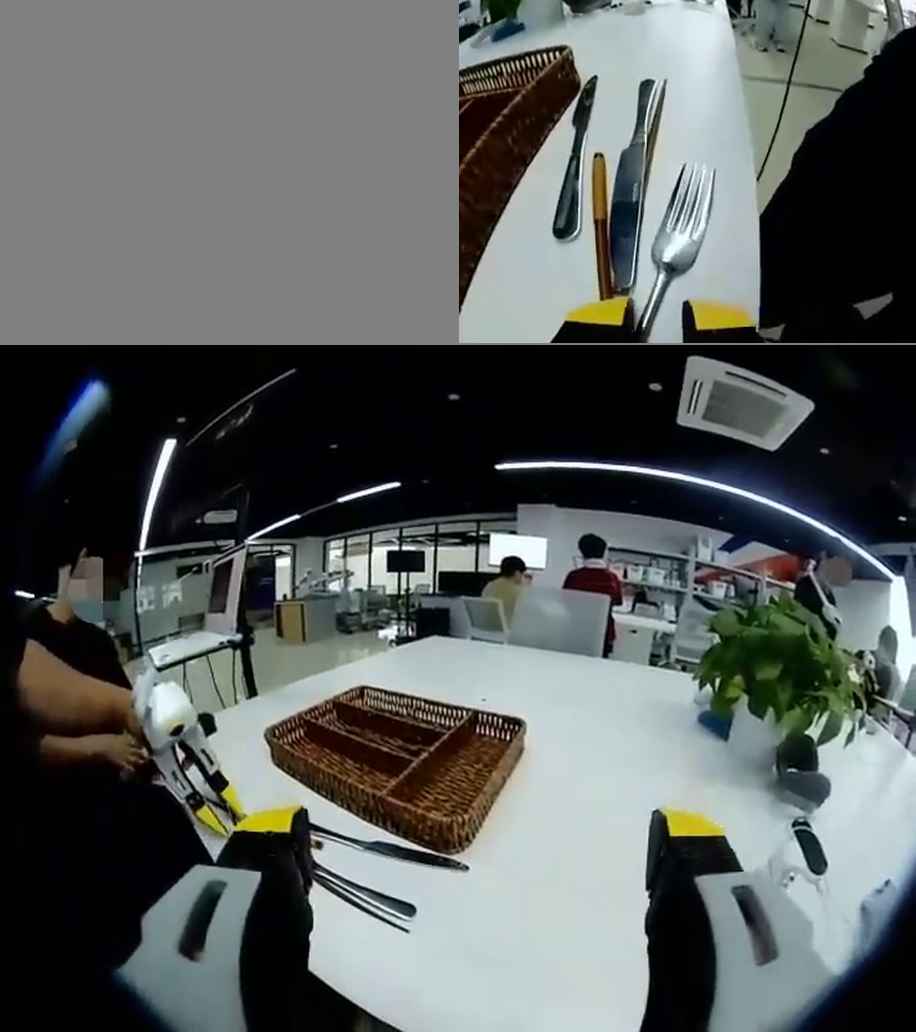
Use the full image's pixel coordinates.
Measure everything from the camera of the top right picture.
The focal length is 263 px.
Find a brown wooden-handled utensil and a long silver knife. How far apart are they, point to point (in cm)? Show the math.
Brown wooden-handled utensil: pixel (603, 234), depth ≈ 15.0 cm
Long silver knife: pixel (632, 189), depth ≈ 16.8 cm
Offset across the image ≈ 3.0 cm
Depth offset = 16.8 − 15.0 = 1.8 cm
Total distance = √(offset across the image² + depth offset²) = √(3.0² + 1.8²) = 3.5 cm
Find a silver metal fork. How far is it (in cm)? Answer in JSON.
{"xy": [676, 221], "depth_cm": 15.2}
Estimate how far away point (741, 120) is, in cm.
22.4
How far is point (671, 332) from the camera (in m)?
0.112
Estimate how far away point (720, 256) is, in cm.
14.0
